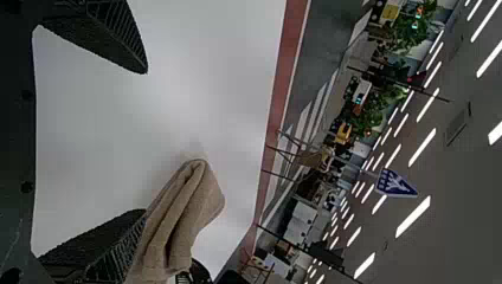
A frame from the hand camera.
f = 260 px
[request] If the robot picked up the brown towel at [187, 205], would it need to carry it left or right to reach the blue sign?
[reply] Right.
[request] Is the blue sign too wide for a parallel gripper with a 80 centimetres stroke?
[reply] Nope.
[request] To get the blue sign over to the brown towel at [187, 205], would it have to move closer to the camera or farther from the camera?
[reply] Closer.
